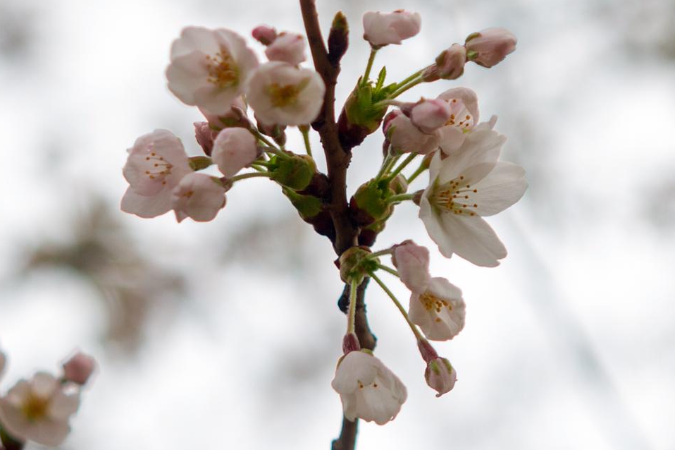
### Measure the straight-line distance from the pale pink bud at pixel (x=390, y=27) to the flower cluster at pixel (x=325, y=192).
4.2 centimeters

